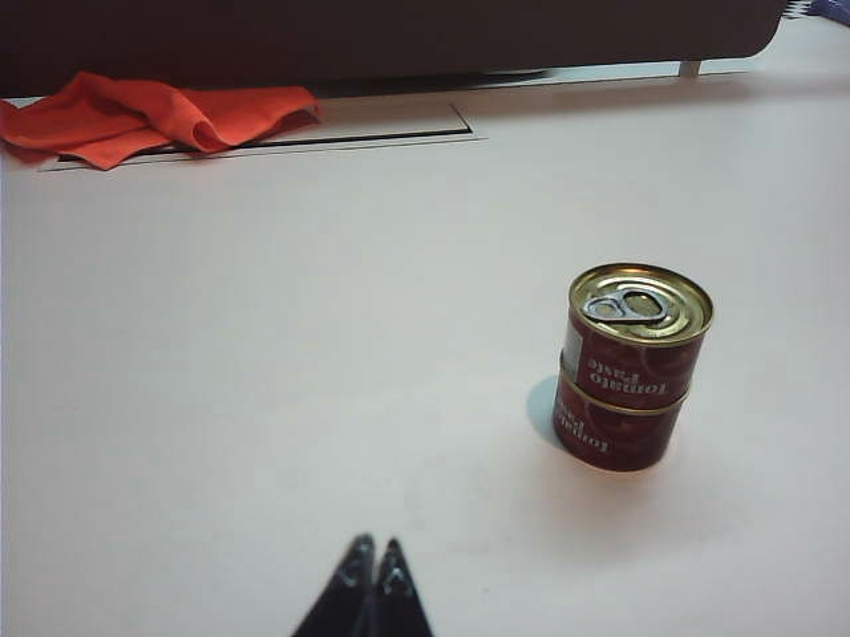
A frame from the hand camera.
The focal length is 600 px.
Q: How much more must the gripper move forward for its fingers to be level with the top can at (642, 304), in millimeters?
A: About 145 mm.
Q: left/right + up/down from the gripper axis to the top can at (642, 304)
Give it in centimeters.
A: Right by 8.8 cm, down by 3.0 cm.
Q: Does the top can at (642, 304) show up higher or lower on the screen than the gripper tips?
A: Higher.
